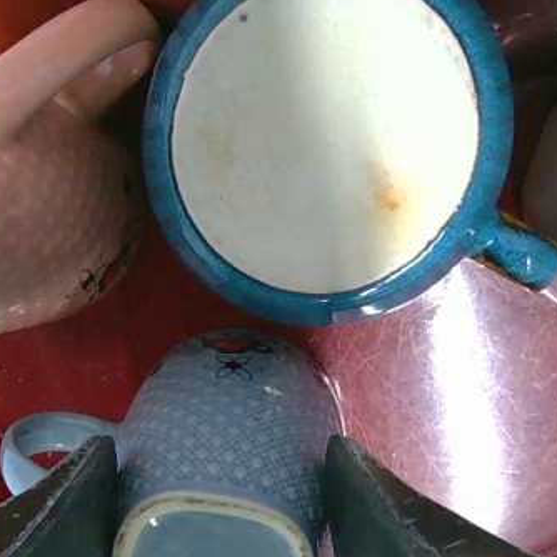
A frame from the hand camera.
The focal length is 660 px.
**Question:** Would a person carrying the adjacent blue patterned cup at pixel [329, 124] over to the red plate at pixel [541, 422] have to move it toward the right or the left side of the photo?
**Answer:** Right.

**Question:** If someone slid the adjacent blue patterned cup over to the red plate at pixel [541, 422], would it travel up or down in the frame?
**Answer:** Down.

**Question:** Against the adjacent blue patterned cup as a reference, what is the depth of the red plate at pixel [541, 422] relative to the camera? Answer farther or closer.
**Answer:** Farther.

